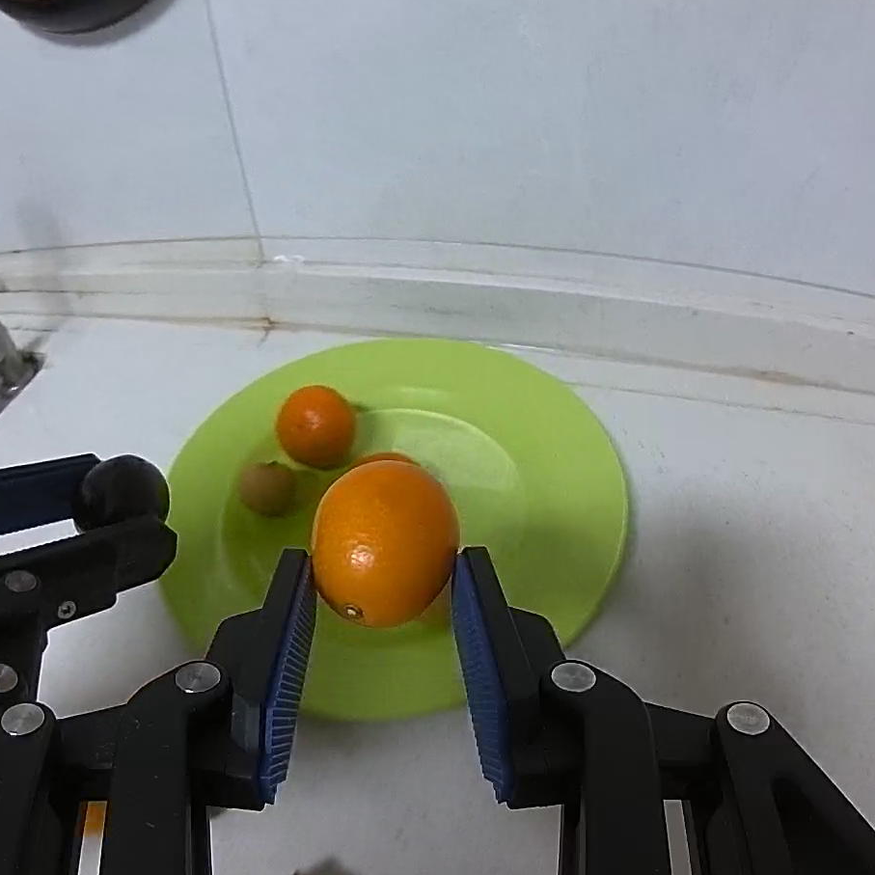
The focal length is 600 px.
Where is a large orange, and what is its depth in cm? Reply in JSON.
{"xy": [387, 527], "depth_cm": 10.7}
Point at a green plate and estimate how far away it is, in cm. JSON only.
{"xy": [532, 475], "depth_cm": 27.2}
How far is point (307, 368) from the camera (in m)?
0.34
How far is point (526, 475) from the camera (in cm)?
27.4
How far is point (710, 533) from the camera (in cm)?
24.3
